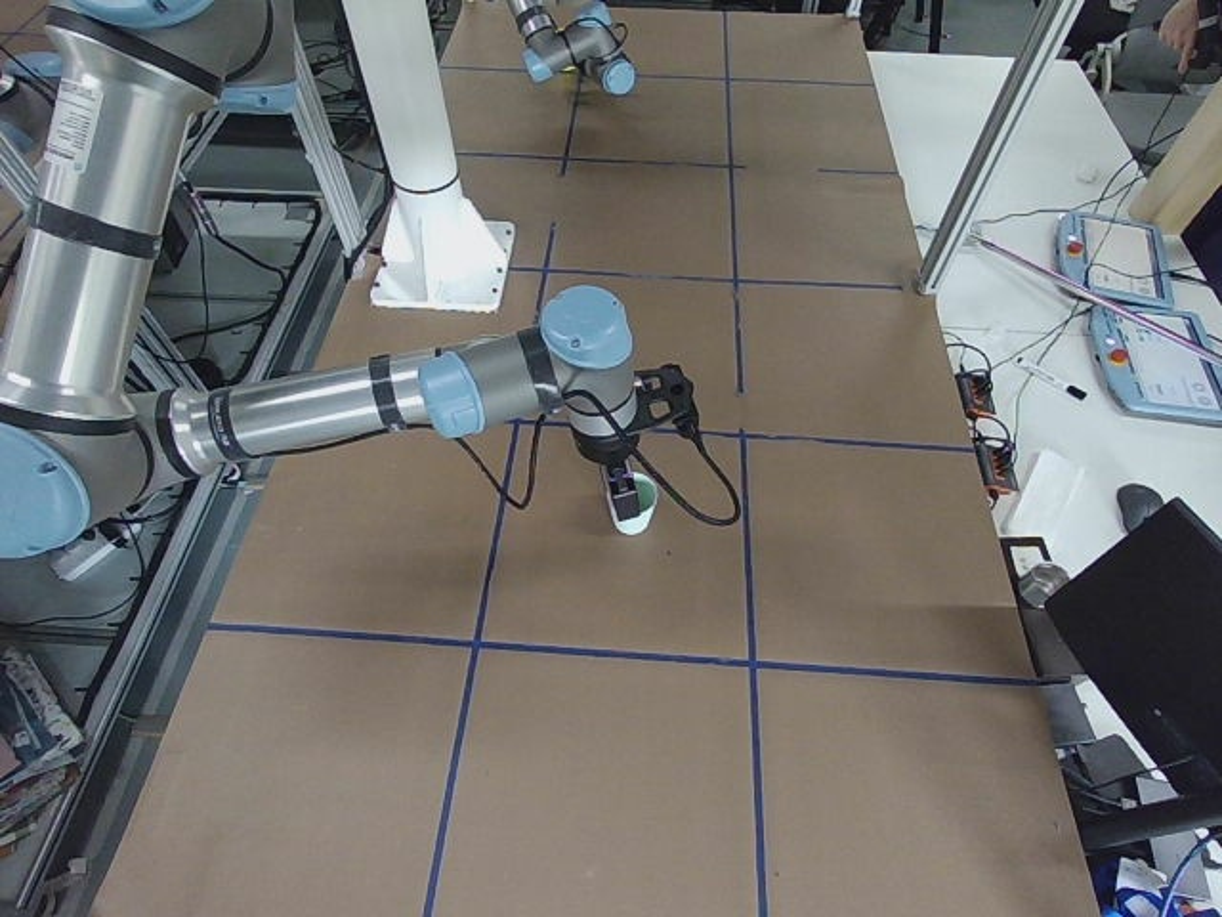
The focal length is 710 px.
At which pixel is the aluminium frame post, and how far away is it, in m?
(1003, 142), 1.149 m
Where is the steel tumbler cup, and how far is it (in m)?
(1039, 583), 1.088 m
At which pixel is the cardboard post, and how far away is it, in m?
(1186, 174), 1.597 m
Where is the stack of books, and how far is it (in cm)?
(41, 746), 151.3 cm
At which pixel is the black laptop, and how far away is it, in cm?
(1146, 618), 82.5 cm
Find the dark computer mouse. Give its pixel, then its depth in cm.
(1135, 501), 125.4 cm
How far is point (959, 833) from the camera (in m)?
0.88
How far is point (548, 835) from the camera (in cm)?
88.5
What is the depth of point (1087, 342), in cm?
150.6
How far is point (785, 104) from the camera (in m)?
1.87
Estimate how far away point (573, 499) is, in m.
1.16
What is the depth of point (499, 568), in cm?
109.1
